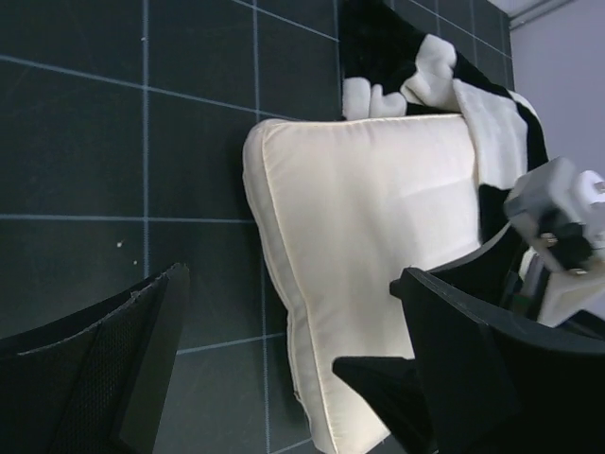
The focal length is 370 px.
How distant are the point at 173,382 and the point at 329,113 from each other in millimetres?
308

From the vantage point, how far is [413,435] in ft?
0.711

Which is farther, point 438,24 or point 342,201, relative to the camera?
point 438,24

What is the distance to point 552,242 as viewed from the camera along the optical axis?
0.525ft

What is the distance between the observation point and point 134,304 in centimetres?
10.1

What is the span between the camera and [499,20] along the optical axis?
27.19 inches

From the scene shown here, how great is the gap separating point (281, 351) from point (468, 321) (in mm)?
286

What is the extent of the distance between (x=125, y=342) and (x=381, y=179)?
0.282 meters

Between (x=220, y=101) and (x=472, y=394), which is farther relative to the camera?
(x=220, y=101)

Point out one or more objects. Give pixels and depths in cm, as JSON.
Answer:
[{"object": "pillowcase", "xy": [425, 66], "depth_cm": 45.6}, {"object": "pillow", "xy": [369, 218], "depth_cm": 32.7}]

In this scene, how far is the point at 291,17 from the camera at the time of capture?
1.295ft

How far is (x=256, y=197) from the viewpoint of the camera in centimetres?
29.9

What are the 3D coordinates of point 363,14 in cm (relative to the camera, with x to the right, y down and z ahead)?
(7.4, -26.4, 45.3)

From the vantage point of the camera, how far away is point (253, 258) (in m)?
0.344

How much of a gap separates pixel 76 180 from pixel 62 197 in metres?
0.015

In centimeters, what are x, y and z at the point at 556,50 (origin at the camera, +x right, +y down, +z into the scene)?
(48.1, -33.9, 69.7)

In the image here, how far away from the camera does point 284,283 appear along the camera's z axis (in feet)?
1.002

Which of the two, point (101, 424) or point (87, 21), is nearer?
point (101, 424)
